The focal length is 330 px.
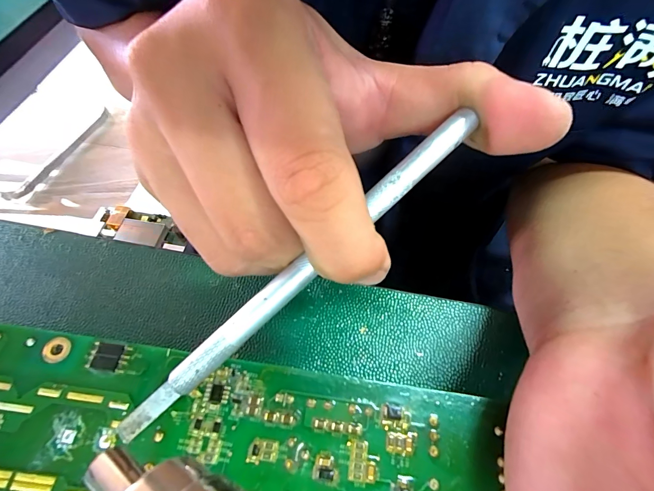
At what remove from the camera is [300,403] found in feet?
0.324

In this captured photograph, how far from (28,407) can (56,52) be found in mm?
433

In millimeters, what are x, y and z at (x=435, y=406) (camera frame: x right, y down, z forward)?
(33, 50, 101)

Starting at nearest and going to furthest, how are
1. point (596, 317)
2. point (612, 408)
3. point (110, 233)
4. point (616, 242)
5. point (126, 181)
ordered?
point (612, 408), point (596, 317), point (616, 242), point (110, 233), point (126, 181)

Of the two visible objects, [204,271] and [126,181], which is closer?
[204,271]

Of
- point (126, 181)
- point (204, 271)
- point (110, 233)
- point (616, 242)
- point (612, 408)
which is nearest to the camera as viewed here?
point (612, 408)

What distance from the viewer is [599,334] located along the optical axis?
0.088m

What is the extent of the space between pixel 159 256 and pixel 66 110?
1489 mm

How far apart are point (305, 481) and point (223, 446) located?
0.025m

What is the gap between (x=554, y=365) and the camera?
87 millimetres

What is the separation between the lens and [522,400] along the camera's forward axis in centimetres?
8.9

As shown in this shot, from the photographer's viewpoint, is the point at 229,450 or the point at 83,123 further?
the point at 83,123

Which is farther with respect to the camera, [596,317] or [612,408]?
[596,317]

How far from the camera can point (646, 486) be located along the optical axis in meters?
0.066

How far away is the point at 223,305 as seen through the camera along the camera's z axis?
0.162 meters

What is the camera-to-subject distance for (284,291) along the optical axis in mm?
91

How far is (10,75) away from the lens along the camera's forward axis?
313 millimetres

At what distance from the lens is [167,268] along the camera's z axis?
171 mm

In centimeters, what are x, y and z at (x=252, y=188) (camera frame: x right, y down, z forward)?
(-1.8, -1.4, 7.9)

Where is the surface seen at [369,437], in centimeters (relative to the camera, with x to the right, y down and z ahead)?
(1.2, 5.7, 9.6)

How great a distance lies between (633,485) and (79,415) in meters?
0.135

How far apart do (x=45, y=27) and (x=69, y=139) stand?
120.8 cm

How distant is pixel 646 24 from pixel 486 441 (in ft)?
0.626
